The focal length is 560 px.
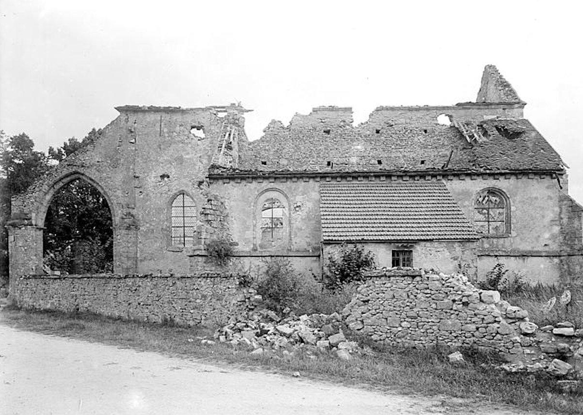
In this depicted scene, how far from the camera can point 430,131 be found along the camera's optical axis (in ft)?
98.6

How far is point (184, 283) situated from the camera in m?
16.5

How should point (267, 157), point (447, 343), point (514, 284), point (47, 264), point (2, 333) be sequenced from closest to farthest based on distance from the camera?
point (447, 343) → point (2, 333) → point (514, 284) → point (267, 157) → point (47, 264)

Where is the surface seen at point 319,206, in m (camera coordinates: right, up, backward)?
(1.02, 0.05, -20.22)

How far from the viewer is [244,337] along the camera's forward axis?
1334 cm

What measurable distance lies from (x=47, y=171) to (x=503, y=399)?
97.4ft

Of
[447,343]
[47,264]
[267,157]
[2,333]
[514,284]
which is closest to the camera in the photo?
[447,343]

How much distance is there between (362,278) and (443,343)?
8.89ft

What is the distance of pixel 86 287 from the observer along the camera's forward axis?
19997 mm

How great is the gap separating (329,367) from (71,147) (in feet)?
99.6

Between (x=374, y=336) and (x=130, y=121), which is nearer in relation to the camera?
(x=374, y=336)

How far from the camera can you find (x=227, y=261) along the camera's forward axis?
1984 centimetres

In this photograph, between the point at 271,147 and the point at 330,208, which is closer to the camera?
the point at 330,208

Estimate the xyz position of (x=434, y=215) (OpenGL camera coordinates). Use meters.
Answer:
(4.85, -0.28, -19.03)

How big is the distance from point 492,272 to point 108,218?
24.1 metres

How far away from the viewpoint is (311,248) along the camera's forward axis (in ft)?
67.8

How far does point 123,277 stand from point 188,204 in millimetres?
11537

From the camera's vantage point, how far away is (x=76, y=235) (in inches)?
1370

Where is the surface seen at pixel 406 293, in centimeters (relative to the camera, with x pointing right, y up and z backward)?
(264, -197, -1278)

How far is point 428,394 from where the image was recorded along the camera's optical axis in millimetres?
9024

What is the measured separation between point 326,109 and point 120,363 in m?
21.9

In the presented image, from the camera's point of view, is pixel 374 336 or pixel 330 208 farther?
pixel 330 208

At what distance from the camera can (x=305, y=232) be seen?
68.2 feet
